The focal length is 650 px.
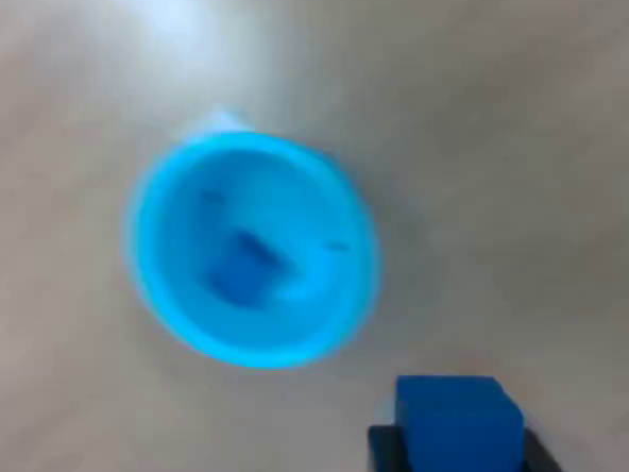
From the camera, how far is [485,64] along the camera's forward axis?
0.312 meters

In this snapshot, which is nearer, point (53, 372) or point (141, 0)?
point (141, 0)

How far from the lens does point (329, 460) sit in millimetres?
371

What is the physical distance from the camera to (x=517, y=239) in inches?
12.99

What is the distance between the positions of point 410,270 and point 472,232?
0.037 metres

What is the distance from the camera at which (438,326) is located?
346 millimetres

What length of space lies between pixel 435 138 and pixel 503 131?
3.3 cm

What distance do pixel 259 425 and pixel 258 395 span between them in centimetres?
1.8

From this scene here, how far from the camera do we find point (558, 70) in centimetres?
30.9

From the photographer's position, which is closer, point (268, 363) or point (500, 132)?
point (268, 363)

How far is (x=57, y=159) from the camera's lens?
34.5 centimetres

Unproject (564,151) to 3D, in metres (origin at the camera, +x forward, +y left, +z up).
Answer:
(0.318, -0.122, 0.041)

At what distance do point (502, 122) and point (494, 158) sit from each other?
18 mm

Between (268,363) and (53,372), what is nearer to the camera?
(268,363)

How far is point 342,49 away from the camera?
31.7 centimetres

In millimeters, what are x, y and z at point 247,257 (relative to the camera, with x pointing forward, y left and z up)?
(335, 35, -11)

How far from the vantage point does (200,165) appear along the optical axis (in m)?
0.291

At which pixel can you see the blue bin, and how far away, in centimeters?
(253, 262), 33.5 centimeters
